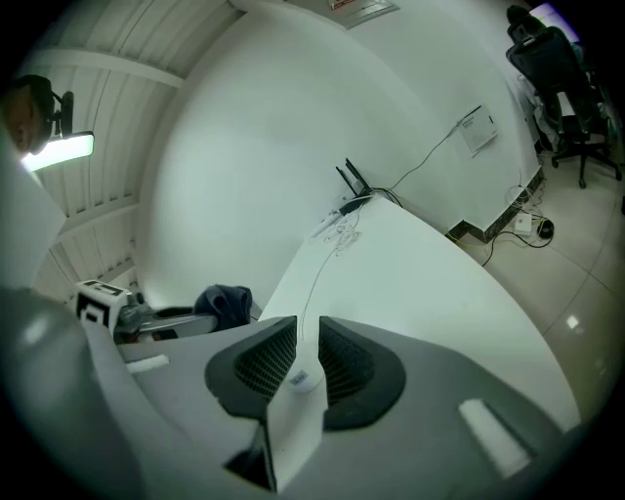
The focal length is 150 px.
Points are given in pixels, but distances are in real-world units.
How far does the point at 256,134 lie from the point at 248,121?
12.3 cm

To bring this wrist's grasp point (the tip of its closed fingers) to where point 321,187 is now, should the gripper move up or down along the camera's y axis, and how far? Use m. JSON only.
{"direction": "up", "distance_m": 0.436}

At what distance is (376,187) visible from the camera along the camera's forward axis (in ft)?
2.81

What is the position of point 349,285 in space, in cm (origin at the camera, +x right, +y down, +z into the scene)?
(7.9, 8.4, 29.8)

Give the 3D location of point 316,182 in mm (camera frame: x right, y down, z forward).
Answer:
(37, -420, 927)

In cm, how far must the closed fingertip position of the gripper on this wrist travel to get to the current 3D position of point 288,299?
38.6

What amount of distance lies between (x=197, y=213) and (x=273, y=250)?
828 millimetres

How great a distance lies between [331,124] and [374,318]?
1018 mm

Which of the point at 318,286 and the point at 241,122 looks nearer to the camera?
the point at 318,286

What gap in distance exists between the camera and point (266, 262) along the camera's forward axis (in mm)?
1254

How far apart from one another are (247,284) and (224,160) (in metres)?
1.15

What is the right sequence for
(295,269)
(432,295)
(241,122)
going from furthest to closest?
(241,122) → (295,269) → (432,295)

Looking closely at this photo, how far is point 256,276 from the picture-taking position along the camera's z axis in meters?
1.34

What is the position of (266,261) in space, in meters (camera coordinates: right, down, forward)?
(-0.395, 0.134, 1.251)

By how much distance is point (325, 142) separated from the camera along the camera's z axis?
80.6 centimetres

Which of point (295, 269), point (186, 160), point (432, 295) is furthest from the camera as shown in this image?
point (186, 160)

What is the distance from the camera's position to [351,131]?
2.451 feet

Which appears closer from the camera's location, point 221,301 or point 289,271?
point 221,301

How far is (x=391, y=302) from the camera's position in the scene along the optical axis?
18.9 cm

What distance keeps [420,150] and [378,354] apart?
1.09m

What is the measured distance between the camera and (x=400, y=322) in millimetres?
153

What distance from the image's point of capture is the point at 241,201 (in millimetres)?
1063

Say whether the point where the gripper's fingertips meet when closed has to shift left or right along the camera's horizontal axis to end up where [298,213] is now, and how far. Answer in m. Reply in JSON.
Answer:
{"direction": "left", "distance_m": 0.086}

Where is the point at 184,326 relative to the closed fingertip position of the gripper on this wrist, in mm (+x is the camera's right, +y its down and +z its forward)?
(-136, 38, 16)

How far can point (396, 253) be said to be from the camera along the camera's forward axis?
25.8cm

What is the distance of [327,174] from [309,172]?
123 millimetres

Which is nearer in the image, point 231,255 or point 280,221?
point 280,221
